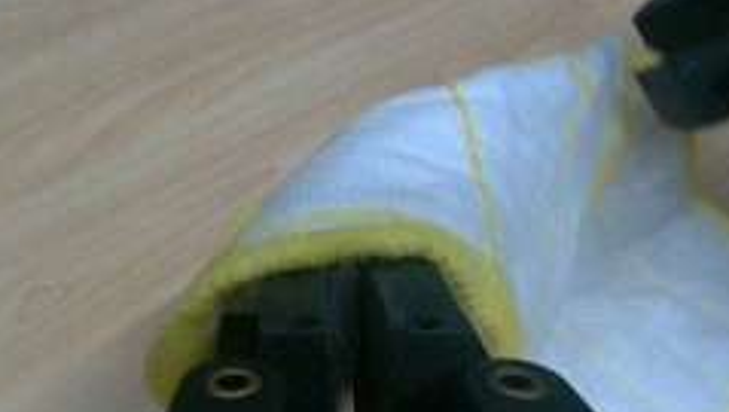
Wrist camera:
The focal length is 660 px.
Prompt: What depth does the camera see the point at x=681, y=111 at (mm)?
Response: 215 millimetres

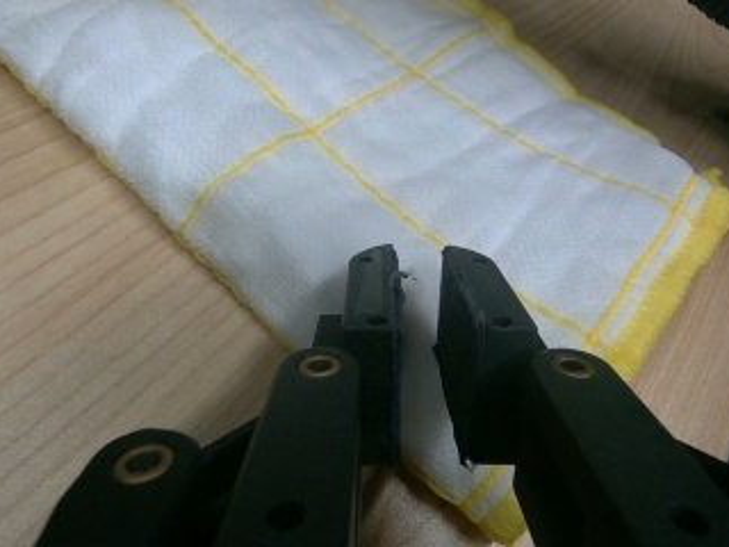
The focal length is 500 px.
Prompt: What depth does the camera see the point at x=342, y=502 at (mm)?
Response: 48 millimetres

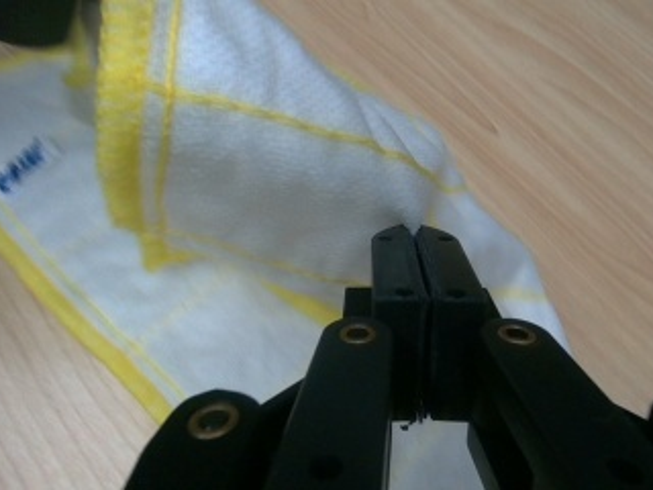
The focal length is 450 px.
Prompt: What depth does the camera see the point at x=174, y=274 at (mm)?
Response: 169 millimetres

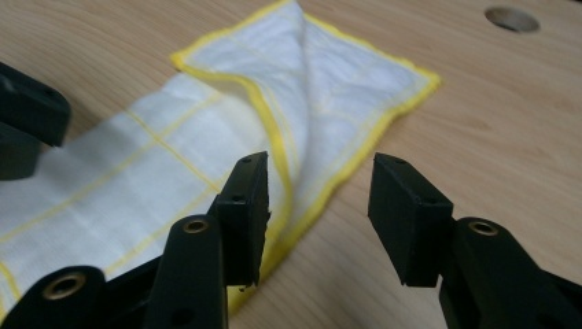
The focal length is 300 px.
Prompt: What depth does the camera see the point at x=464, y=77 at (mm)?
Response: 231 millimetres

